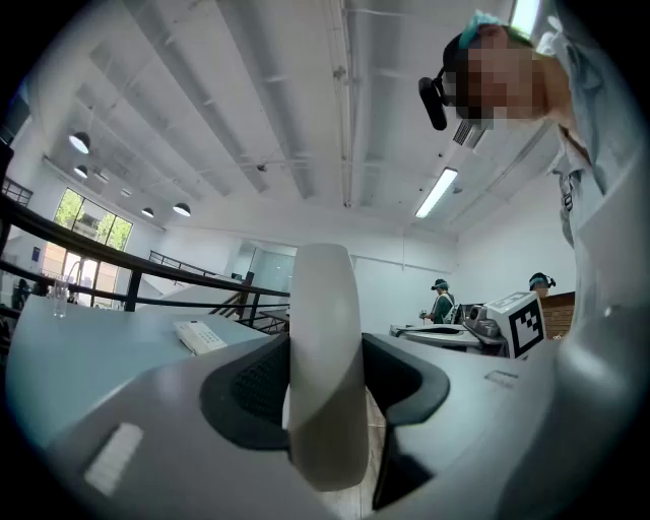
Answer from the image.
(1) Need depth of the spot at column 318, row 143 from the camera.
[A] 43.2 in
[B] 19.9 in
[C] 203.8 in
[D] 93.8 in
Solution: D
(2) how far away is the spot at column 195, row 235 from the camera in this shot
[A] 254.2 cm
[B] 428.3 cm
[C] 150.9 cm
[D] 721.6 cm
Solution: B
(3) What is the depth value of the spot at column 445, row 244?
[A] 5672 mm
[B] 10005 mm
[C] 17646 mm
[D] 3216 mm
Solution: D
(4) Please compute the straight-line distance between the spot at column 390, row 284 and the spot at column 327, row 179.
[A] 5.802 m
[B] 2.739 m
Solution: B
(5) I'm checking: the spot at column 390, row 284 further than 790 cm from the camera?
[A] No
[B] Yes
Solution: A
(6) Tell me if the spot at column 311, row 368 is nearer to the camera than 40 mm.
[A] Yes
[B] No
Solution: B
